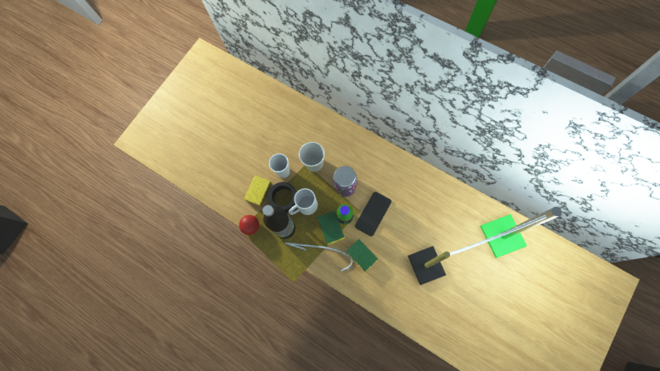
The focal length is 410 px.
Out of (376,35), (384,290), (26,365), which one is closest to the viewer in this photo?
(376,35)

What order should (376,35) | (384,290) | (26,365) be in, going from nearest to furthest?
1. (376,35)
2. (384,290)
3. (26,365)

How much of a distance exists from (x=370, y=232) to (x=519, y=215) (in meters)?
0.527

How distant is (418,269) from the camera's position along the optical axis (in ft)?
4.559

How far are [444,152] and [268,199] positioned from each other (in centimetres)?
69.8

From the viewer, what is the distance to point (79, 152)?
2.531 metres

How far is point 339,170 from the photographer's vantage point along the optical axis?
1382 millimetres

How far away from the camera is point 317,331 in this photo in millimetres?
2157

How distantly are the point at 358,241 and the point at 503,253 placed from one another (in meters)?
0.492

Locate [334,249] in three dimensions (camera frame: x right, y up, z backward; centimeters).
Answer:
(1.7, -22.5, -143.3)

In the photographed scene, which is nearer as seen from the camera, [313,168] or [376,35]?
[376,35]

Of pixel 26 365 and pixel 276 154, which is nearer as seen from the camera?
pixel 276 154

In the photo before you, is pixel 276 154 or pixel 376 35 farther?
pixel 276 154

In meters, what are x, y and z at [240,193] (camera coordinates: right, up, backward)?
(-0.331, -0.031, -1.517)

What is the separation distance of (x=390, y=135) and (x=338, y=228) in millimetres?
533

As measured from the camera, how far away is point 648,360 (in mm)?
2027

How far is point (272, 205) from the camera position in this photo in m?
1.447

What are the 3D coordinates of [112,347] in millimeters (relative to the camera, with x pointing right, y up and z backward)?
(-1167, -867, -2197)

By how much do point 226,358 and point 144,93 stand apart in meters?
1.690

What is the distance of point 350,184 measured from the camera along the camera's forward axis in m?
1.367

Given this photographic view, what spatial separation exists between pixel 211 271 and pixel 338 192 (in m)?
1.161

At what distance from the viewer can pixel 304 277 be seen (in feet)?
7.346

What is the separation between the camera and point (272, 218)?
122.8 cm
